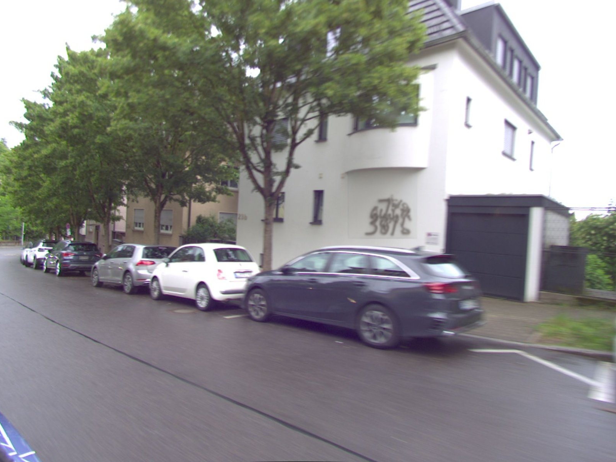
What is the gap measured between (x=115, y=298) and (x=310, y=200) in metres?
7.39

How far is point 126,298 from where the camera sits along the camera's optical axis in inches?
411

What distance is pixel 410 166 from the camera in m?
11.5

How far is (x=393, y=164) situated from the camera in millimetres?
11675

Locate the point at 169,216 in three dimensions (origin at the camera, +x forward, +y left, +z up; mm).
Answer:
(23585, 8540, 840)

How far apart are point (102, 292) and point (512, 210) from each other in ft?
39.1

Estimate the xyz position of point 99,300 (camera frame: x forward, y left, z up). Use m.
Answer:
(9.88, 5.43, -1.75)

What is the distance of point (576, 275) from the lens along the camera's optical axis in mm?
9431

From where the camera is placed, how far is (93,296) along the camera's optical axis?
34.6ft

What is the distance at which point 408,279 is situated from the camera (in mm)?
5391

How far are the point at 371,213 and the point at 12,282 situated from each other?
13.2 meters

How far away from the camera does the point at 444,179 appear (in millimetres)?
11087

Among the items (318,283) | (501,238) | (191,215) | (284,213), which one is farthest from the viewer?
(191,215)

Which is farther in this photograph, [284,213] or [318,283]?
[284,213]

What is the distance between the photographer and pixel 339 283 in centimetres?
597

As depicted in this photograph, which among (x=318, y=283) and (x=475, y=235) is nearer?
(x=318, y=283)

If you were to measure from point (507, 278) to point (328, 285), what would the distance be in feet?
21.2

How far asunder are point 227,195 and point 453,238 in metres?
12.1

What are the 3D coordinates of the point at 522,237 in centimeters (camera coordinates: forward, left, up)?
(1009, -555, -17)

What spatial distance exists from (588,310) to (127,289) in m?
11.6

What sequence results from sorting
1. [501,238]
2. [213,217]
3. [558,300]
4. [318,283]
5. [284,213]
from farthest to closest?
1. [213,217]
2. [284,213]
3. [501,238]
4. [558,300]
5. [318,283]

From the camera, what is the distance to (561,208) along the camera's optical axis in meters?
9.56

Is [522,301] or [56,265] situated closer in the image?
[522,301]
